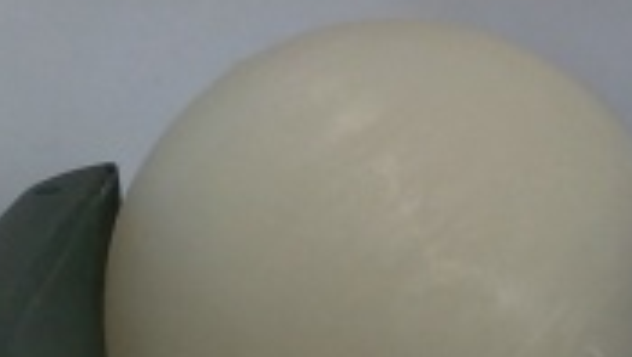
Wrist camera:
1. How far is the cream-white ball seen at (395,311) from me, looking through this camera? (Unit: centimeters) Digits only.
7.3
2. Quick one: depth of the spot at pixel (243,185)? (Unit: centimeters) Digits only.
7.8
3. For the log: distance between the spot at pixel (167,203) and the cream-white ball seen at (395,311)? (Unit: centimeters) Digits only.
2.6
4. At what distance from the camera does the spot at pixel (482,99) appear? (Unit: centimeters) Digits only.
8.1
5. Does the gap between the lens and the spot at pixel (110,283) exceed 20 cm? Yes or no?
no
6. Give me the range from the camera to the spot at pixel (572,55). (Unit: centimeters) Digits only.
15.6
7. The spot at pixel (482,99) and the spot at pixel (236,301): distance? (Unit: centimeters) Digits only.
3.2
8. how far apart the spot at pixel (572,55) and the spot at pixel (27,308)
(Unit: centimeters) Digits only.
12.2
